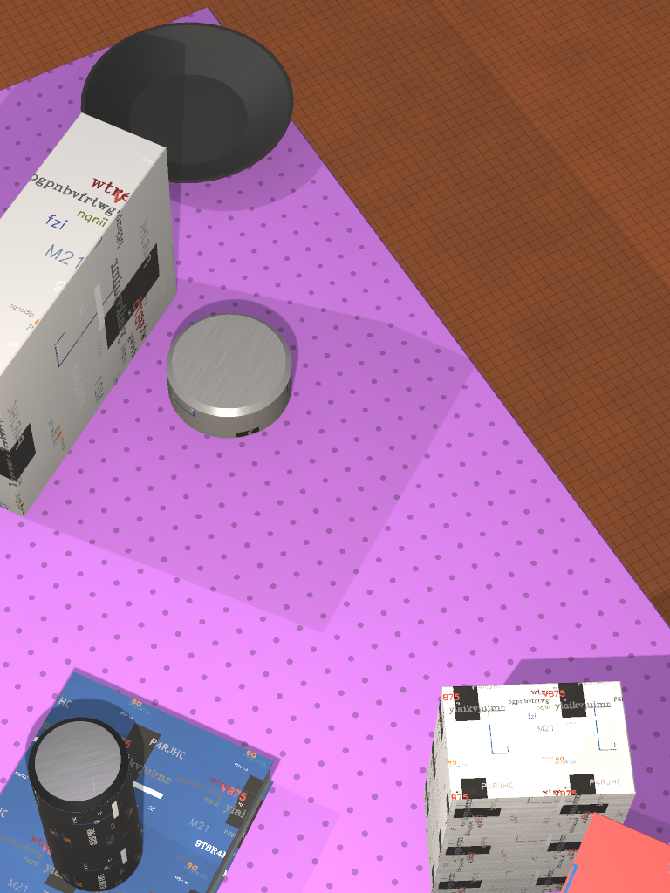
[request] If I'm looking through this camera, how far away is the plate at (194, 97) (m)? Answer in JSON.
[reply] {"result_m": 1.48}
[request] What's the z-distance of the spot at (633, 806) from the camera (m)? Answer in JSON.
[reply] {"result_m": 1.20}
[request] Depth order question: does the spot at (226, 12) come after the box at (522, 782) going away from the camera? Answer in JSON.
[reply] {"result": true}
[request] In terms of depth, which comes first from the camera: the spot at (487, 441) or the can at (86, 803)? Answer in JSON.
[reply] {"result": "can at (86, 803)"}
